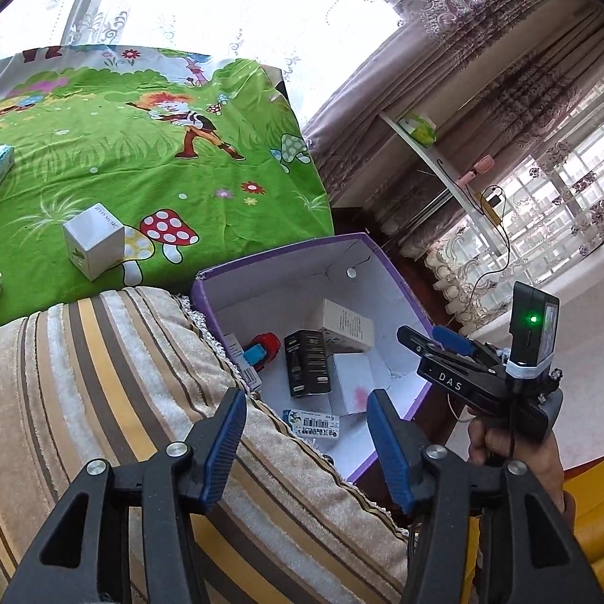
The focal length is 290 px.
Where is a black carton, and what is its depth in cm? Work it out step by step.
Position in the image: (307, 363)
Endpoints: (301, 330), (311, 395)
Span in pixels = √((311 − 301)² + (395 − 330)²) = 66 px
Actual span ≈ 8.6 cm
Depth = focal length × actual span / span in pixels = 290 × 8.6 / 66 = 37.8 cm
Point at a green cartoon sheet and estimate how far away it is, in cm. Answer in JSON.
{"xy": [121, 149], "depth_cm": 26.8}
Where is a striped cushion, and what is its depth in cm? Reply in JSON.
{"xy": [74, 393], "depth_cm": 9.8}
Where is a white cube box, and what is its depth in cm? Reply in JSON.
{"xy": [93, 240], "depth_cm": 17.0}
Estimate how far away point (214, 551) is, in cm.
7.9
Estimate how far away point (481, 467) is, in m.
0.068
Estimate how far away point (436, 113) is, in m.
1.008
